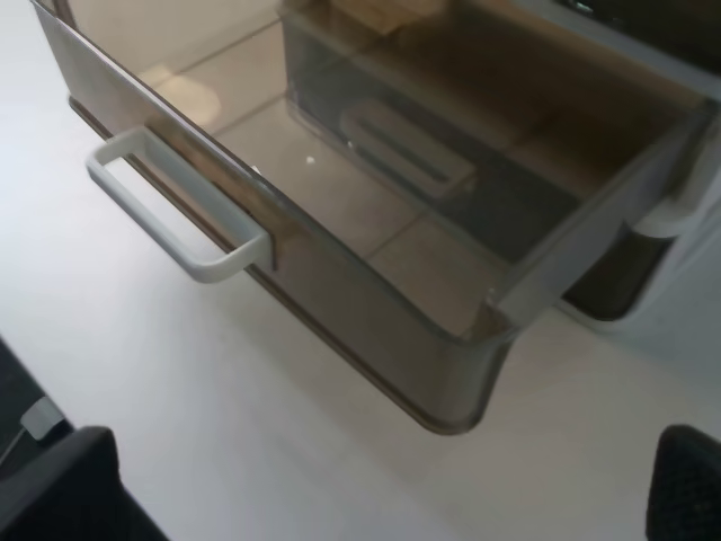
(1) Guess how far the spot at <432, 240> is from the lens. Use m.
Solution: 0.382 metres
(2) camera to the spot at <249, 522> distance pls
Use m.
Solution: 0.357 metres
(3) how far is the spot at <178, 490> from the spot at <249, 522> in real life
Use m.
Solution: 0.043 metres
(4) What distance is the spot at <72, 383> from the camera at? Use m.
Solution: 0.406 metres
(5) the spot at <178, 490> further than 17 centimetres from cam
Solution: Yes
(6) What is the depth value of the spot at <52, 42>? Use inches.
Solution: 14.5 inches
